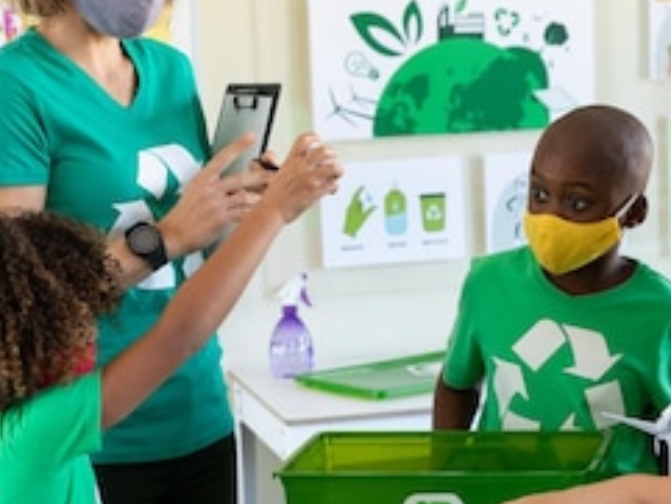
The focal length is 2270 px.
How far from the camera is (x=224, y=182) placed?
2785mm

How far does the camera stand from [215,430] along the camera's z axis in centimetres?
292

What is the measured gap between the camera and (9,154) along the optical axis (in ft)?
9.08

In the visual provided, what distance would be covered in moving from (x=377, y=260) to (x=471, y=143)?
30 centimetres

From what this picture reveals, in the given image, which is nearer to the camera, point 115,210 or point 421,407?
point 115,210

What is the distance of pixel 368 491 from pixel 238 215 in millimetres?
424

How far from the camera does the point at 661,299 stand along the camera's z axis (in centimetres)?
286

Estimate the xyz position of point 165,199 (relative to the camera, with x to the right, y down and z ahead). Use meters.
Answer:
(-0.22, -0.07, 2.89)

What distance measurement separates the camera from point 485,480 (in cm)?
250

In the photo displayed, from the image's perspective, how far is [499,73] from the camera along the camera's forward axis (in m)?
4.43

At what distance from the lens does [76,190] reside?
2825 millimetres

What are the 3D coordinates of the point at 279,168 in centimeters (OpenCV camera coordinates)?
(-7, -10, 275)

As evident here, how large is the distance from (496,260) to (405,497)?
1.72 ft

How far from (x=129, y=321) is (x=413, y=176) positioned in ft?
5.52

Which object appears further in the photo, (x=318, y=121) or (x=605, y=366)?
(x=318, y=121)

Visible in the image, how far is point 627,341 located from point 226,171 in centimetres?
55

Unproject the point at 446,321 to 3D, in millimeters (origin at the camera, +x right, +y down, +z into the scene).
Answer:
(222, 139, 4518)

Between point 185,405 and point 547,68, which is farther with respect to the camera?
point 547,68

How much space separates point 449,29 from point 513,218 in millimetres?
405

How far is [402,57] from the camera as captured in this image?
4406 mm

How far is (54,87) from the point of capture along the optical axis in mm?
2819
